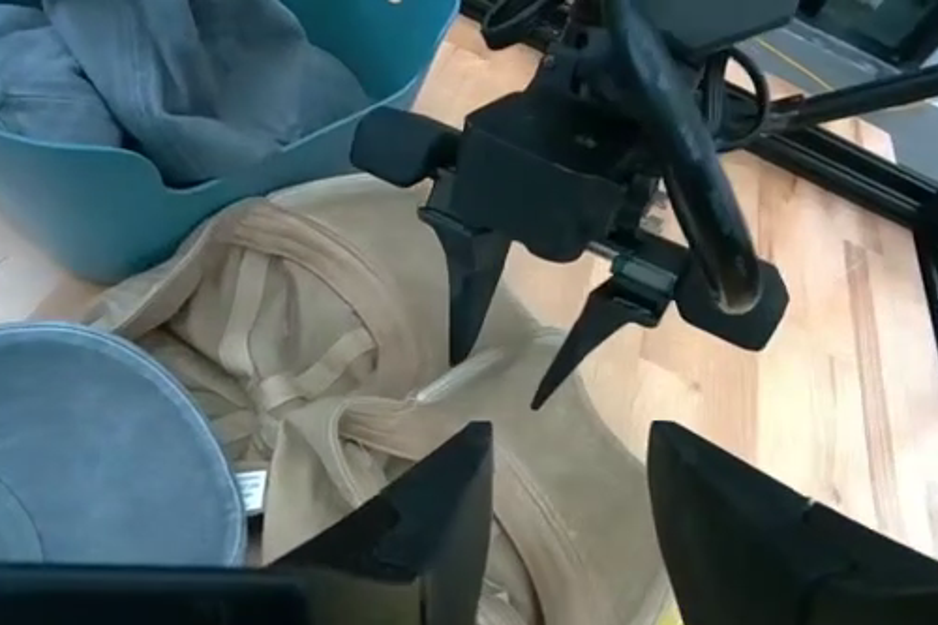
What translation of the gripper, in its own frame, lands the fingertips on the hat located at (62, 466)? (Unit: metres) Round it. Answer in a sentence.
In gripper coordinates, the offset from the fingertips to the hat located at (62, 466) is 0.18 m to the left, 0.07 m down and 0.11 m forward.
